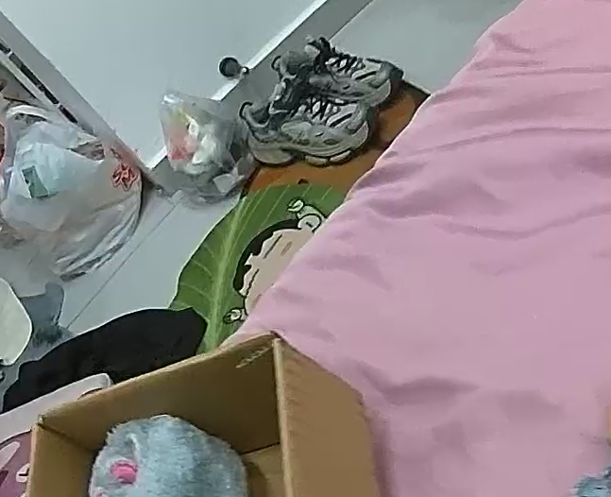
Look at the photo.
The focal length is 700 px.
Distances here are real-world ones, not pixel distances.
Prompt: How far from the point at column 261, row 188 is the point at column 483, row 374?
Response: roughly 0.955 m

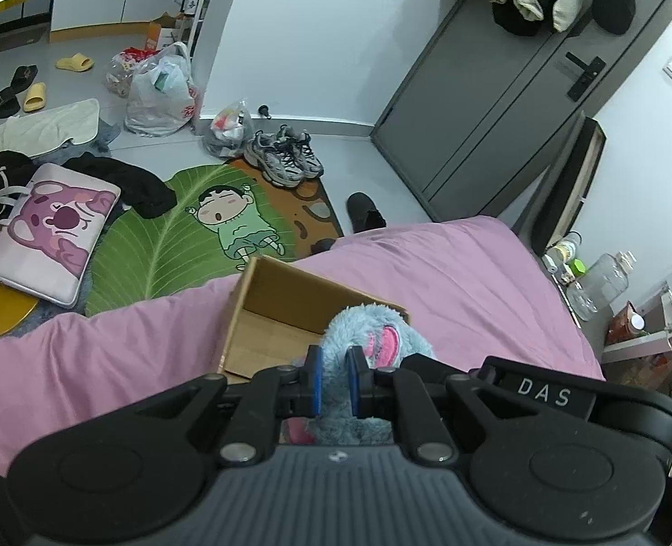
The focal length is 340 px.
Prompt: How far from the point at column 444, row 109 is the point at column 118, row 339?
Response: roughly 1.442 m

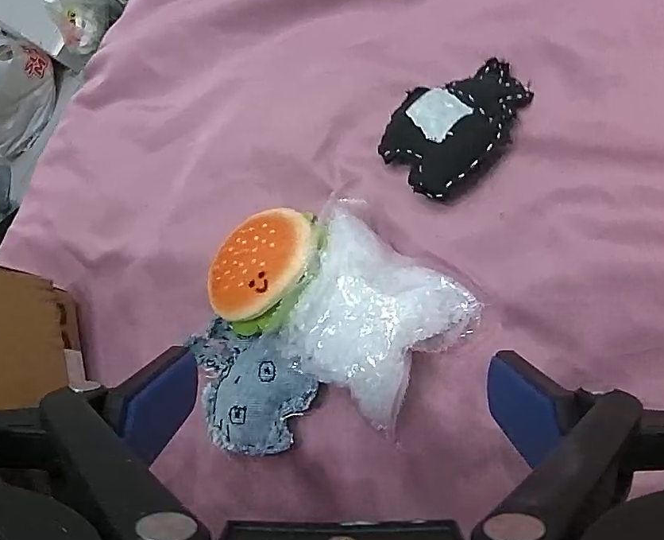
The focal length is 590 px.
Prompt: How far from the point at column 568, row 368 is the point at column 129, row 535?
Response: roughly 0.170 m

